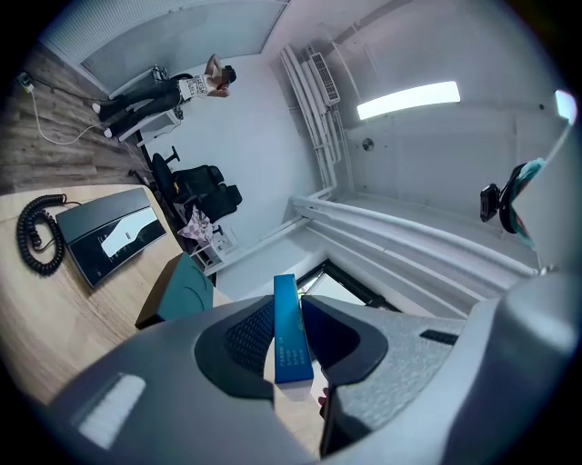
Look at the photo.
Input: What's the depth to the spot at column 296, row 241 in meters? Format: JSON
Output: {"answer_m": 2.32}
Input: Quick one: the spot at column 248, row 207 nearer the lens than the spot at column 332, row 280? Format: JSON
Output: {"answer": false}
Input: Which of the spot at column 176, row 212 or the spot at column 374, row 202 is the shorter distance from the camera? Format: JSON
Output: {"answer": "spot at column 176, row 212"}
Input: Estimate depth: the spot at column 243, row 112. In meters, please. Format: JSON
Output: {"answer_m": 1.80}
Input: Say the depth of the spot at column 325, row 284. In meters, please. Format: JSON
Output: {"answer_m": 1.89}
